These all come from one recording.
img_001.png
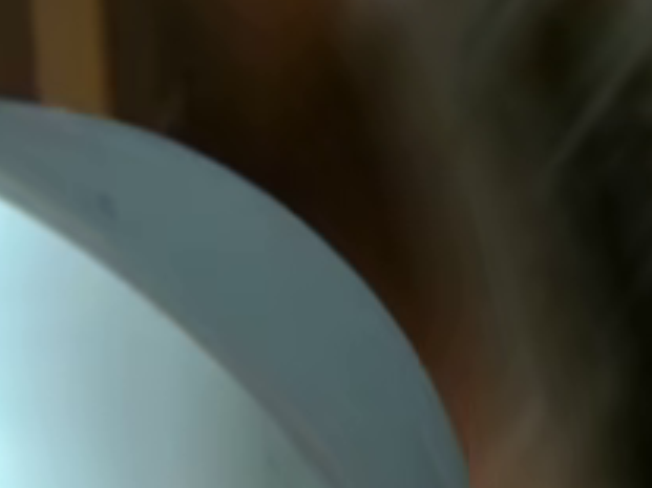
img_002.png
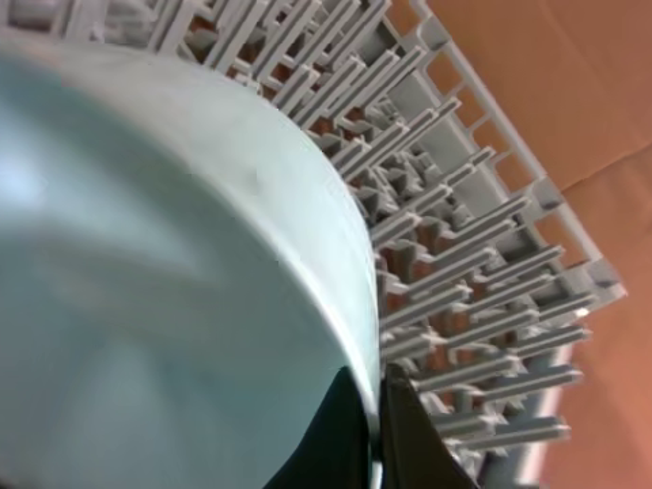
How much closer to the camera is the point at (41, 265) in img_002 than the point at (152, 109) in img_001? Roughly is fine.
20 centimetres
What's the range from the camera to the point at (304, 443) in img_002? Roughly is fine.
Around 7 centimetres
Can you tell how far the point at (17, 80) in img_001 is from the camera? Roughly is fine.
Around 35 centimetres
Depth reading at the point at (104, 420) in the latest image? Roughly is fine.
Around 14 centimetres
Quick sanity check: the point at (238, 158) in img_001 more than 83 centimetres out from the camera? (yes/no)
No
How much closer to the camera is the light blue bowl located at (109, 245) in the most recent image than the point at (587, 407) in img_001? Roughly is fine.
16 centimetres
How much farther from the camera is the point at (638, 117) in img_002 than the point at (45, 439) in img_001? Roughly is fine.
26 centimetres
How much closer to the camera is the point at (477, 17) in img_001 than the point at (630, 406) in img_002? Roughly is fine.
16 centimetres
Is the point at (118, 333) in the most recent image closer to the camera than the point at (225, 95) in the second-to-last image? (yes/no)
Yes
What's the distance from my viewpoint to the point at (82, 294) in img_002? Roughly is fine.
Around 15 centimetres
